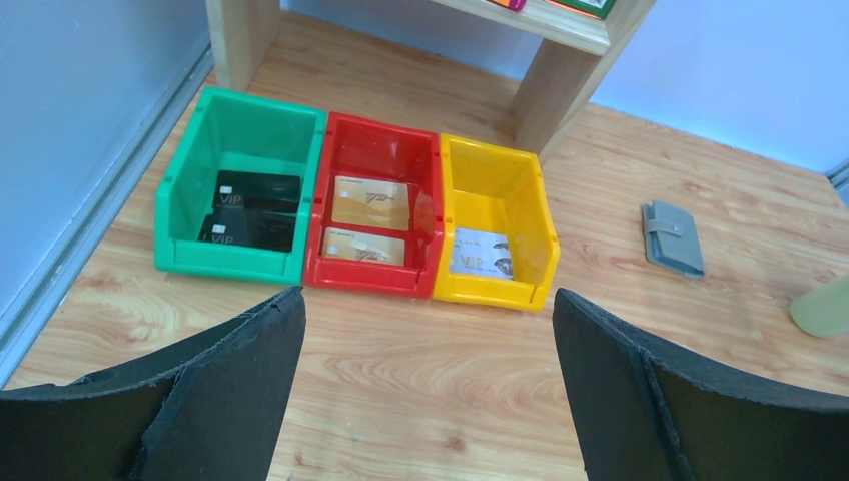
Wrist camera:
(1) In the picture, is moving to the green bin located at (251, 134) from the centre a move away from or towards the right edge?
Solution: away from
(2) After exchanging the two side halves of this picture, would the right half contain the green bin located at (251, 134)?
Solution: yes
